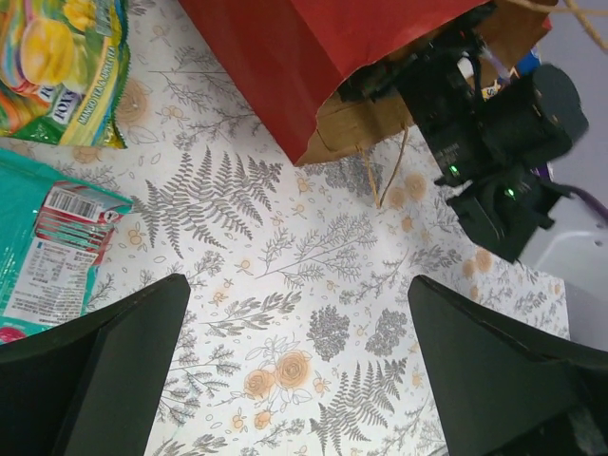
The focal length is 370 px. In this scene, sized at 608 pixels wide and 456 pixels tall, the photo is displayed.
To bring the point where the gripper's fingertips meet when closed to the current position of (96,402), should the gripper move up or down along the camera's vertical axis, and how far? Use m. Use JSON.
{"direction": "down", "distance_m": 0.020}

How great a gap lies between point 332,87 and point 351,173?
0.232m

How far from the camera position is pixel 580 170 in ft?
2.320

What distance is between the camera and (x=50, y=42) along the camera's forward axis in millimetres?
272

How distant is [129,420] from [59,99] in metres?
0.269

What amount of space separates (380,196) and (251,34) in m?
0.268

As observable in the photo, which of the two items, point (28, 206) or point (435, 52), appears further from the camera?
point (435, 52)

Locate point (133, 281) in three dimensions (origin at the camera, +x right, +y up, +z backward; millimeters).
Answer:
(-152, -43, -324)

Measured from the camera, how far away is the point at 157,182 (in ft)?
1.105

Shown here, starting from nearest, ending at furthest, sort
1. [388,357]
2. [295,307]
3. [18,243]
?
[18,243]
[295,307]
[388,357]

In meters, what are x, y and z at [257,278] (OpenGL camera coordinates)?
(-0.050, -0.047, -0.385)

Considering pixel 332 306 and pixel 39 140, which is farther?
pixel 332 306

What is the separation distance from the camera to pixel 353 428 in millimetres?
440

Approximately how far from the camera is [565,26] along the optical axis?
2.309ft

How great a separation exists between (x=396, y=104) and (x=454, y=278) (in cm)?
26.7

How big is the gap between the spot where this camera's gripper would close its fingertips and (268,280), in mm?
246

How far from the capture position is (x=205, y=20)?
306mm

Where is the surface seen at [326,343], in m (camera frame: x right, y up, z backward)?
(0.024, -0.127, -0.424)

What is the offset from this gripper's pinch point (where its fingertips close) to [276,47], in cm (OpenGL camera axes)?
(-1.6, 14.4, -10.0)

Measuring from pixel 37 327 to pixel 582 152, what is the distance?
0.877 m

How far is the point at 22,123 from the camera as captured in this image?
27.1cm

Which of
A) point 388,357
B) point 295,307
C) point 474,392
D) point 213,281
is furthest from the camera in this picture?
point 388,357

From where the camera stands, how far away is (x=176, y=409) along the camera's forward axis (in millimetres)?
338

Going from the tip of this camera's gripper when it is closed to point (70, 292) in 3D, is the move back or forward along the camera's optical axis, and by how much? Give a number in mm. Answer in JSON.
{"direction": "forward", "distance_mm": 132}

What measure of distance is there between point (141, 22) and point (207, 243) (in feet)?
0.696

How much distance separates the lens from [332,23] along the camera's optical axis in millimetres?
216
